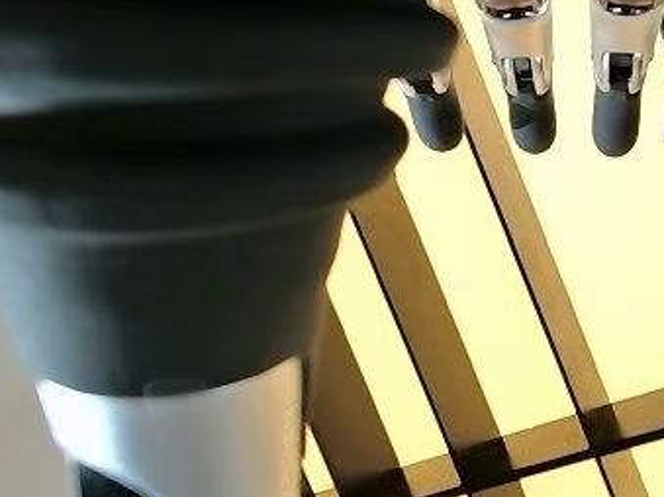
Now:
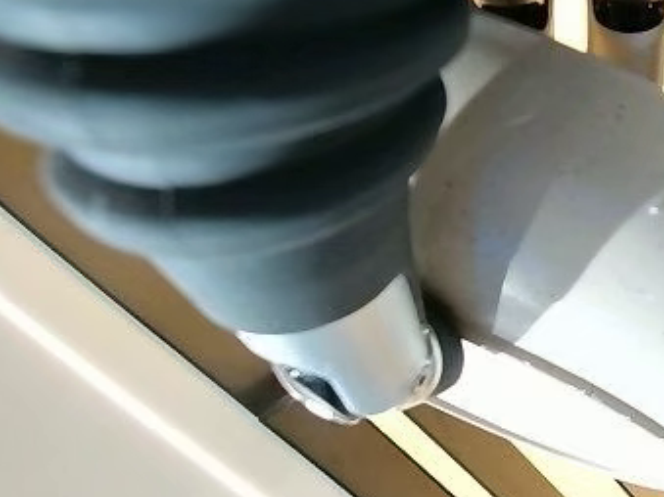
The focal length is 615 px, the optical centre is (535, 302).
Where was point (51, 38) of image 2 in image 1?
moved
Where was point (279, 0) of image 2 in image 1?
on the gripper
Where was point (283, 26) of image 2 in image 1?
on the gripper
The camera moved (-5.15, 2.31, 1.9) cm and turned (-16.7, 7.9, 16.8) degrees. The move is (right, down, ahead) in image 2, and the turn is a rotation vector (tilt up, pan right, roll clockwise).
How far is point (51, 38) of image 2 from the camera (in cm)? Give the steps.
In image 1: it moved, so can't triangulate
Depth ≈ 5.0 cm
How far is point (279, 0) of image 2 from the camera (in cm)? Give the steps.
In image 1: it moves with the camera, so can't triangulate
Depth ≈ 5.0 cm
